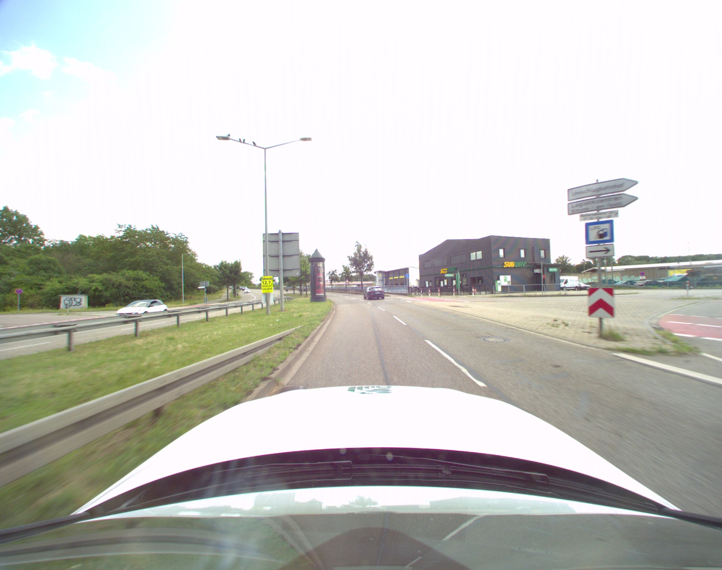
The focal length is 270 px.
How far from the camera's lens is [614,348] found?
5.66 meters

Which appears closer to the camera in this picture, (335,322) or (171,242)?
(335,322)

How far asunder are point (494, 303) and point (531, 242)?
70.1 feet

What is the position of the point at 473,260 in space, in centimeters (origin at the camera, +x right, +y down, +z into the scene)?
(1487, -306, 3719)

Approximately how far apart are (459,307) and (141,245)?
59.4 m

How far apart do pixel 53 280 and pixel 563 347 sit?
62.2 m

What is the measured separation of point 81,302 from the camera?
37.4 metres

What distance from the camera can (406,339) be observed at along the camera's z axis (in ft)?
25.1

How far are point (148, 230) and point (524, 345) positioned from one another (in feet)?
230

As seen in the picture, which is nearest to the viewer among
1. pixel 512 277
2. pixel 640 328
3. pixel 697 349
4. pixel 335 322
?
pixel 697 349

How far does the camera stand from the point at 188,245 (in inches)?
2148

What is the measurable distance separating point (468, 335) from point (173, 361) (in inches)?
290

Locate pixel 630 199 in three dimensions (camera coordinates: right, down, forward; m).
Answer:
(6.46, -2.02, 6.59)

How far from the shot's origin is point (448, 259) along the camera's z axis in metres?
42.5

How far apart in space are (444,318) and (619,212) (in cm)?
661

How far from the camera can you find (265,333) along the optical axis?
8.84 m

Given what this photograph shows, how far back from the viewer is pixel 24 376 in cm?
510

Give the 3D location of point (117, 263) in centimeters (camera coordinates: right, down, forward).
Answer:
(-4516, -353, 4916)

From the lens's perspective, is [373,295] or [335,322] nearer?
[335,322]

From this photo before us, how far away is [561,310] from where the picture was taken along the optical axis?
13754 millimetres

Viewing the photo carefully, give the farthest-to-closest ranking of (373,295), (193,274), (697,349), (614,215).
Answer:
(193,274)
(373,295)
(614,215)
(697,349)

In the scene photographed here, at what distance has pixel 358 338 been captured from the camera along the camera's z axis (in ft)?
26.6

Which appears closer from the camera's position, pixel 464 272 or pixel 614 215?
pixel 614 215
